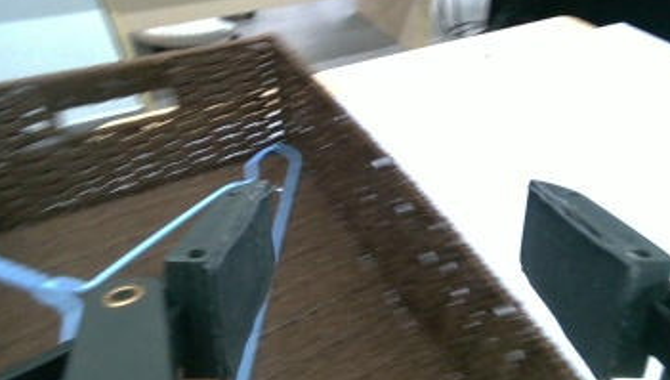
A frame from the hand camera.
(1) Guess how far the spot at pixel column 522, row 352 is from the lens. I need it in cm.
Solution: 18.6 cm
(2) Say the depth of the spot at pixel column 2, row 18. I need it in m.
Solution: 1.117 m
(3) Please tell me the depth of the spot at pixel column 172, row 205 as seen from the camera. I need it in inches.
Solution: 14.4 in
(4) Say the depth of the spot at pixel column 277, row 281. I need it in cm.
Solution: 30.8 cm
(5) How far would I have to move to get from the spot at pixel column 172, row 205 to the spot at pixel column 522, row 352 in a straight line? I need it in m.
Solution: 0.295 m
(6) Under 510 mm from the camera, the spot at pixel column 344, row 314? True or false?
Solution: true
